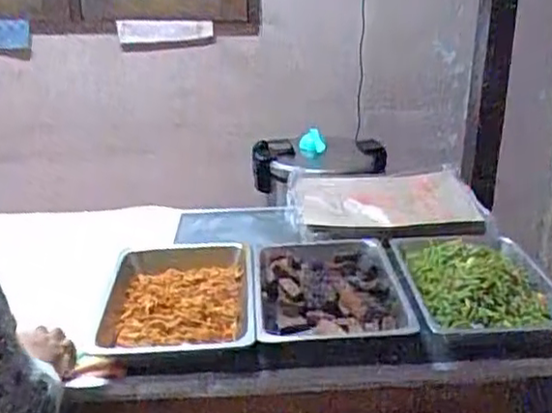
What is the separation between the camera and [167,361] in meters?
1.046

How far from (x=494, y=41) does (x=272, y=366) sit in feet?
2.604

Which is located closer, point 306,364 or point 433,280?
point 306,364

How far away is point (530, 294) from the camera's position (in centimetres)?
116.5

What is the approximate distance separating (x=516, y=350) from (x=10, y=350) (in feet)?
2.406

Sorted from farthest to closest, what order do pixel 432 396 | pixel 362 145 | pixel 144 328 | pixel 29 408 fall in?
pixel 362 145 → pixel 144 328 → pixel 432 396 → pixel 29 408

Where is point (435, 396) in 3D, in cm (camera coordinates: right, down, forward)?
(24.9, 29.6, 103.7)

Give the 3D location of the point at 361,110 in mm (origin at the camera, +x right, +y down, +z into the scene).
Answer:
(321, -363, 2522)

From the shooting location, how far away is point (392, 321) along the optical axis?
108.7 centimetres

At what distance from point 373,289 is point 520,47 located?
143.2 centimetres

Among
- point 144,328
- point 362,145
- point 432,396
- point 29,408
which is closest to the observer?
point 29,408

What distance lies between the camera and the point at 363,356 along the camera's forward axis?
1.048 m

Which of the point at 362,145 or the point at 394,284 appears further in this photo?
the point at 362,145

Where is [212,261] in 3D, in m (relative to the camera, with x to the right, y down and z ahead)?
(-0.126, 0.110, 1.334)

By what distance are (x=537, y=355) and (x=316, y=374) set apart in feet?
1.139

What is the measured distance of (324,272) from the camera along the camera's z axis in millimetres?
1290

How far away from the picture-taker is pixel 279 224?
1619 millimetres

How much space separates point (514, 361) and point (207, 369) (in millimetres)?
479

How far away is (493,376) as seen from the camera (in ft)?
3.367

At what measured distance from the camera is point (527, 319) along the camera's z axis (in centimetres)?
107.5

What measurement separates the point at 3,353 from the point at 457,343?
0.654m

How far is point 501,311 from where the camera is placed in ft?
3.676

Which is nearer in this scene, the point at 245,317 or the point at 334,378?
the point at 334,378
